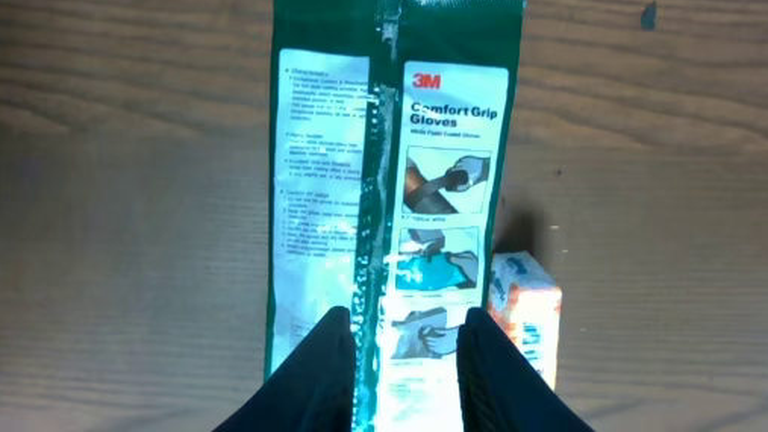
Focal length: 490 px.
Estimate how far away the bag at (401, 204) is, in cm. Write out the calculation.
Real span: about 13.4 cm
Edge pixels: (270, 198), (494, 209)
Span in the image = sqrt((494 - 270)^2 + (209 - 198)^2) = 224 px
Depth = focal length * real span / span in the image = 490 * 13.4 / 224 = 29.3 cm
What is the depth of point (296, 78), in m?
0.275
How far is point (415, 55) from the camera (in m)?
0.278
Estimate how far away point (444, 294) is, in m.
0.299
